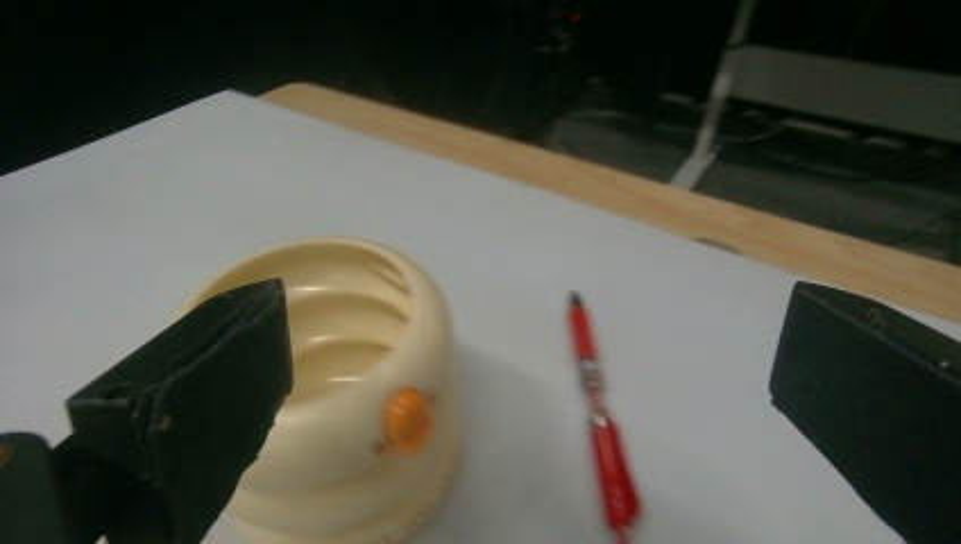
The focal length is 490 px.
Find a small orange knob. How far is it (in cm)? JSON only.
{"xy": [411, 418], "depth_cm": 14.8}
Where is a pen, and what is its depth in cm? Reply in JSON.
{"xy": [594, 413], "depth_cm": 24.0}
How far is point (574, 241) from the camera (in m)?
0.355
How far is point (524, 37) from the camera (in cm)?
156.8
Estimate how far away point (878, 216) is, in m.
1.467
